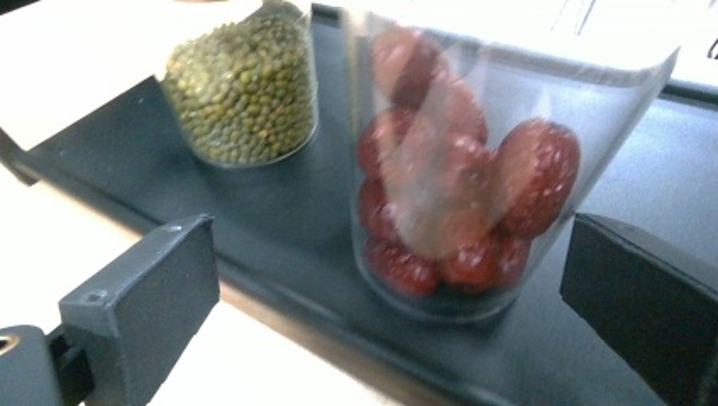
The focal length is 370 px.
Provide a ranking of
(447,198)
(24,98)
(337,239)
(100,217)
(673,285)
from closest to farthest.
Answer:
(673,285), (447,198), (337,239), (100,217), (24,98)

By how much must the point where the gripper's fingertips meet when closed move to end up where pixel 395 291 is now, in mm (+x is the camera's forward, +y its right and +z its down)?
(7, 3, 22)

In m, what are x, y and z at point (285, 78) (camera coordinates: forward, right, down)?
(0.143, -0.028, -0.048)

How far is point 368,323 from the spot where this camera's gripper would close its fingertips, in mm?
32

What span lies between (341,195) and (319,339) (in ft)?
0.19

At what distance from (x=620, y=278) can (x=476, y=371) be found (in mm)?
51

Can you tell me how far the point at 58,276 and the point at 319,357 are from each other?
0.349 ft

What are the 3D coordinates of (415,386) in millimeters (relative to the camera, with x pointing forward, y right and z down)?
(105, 16, 53)

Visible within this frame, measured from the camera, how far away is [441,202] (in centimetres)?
9.5

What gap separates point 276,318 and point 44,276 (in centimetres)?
9.3

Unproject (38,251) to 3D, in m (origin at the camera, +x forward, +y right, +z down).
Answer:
(0.148, -0.129, 0.020)

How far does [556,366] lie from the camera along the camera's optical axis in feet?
0.35

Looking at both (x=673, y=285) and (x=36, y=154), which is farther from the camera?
(x=36, y=154)

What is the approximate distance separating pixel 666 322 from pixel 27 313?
179 millimetres

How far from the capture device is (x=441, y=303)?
114 mm

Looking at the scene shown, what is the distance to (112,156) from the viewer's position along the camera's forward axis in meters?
0.17

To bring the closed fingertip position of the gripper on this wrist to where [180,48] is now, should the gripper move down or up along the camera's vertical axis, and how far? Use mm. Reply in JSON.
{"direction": "up", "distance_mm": 61}

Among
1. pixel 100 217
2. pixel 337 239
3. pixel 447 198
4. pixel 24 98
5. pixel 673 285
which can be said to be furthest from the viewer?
pixel 24 98

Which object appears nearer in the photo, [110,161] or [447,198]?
[447,198]

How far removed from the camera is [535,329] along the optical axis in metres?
0.12

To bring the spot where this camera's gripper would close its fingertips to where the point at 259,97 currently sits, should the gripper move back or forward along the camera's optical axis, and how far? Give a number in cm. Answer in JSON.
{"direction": "forward", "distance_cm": 2.9}

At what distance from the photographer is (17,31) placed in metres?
0.28

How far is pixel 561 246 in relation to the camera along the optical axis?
0.13 m

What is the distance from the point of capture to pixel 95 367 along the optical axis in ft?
0.19

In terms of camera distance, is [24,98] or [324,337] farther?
[24,98]

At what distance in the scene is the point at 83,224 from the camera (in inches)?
6.16

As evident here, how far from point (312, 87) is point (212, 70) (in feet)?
0.15
